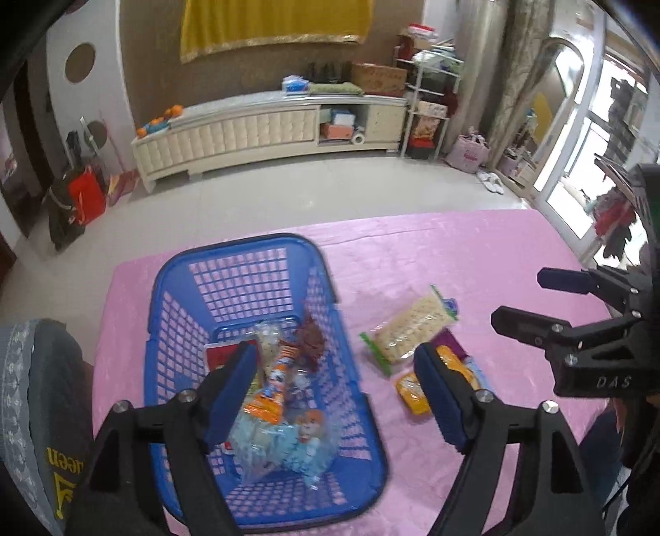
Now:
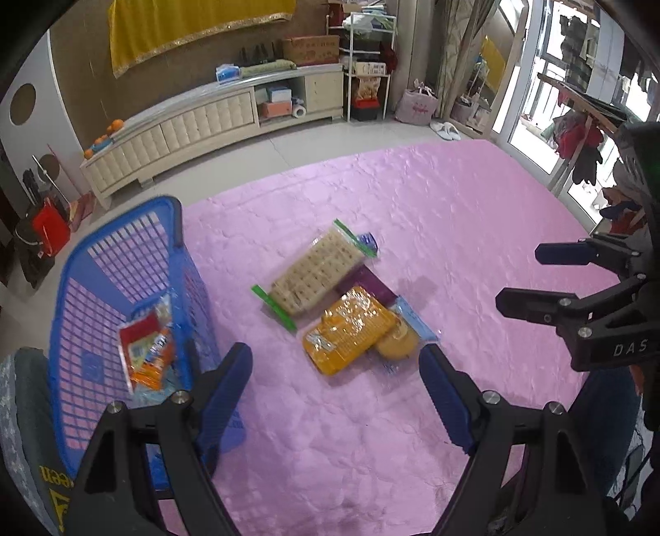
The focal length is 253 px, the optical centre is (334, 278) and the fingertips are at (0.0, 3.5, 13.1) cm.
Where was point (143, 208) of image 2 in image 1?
[270, 242]
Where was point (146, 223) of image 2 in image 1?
[270, 256]
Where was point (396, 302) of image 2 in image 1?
[469, 361]
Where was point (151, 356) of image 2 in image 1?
[270, 391]
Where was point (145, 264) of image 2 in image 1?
[250, 291]
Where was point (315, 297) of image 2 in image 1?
[412, 350]
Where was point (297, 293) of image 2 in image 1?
[398, 345]
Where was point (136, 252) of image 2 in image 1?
[246, 279]
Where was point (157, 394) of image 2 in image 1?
[276, 428]
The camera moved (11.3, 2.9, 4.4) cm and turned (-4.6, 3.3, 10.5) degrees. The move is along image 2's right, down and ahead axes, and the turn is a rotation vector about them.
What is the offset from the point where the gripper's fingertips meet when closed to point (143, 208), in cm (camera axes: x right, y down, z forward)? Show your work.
Match in image 1: (270, 242)
Lens distortion: too large to triangulate
Estimated depth ≈ 20.0 cm
Right of the camera ≈ -19.9 cm
Down from the camera ≈ -7.2 cm
Offset = (right, down, depth) - fingertips = (-19.9, -7.2, 20.0) - (0.0, 3.5, 13.1) = (-19.9, -10.7, 6.9) cm
Would closing now pinch that exact spot? no
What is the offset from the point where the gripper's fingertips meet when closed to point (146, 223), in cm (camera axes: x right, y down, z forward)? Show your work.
Match in image 1: (270, 256)
Lens distortion: too large to triangulate
Estimated depth ≈ 21.1 cm
Right of the camera ≈ -20.2 cm
Down from the camera ≈ -5.9 cm
Offset = (right, down, depth) - fingertips = (-20.2, -5.9, 21.1) - (0.0, 3.5, 13.1) = (-20.2, -9.4, 8.0) cm
Would closing now pinch that exact spot? no
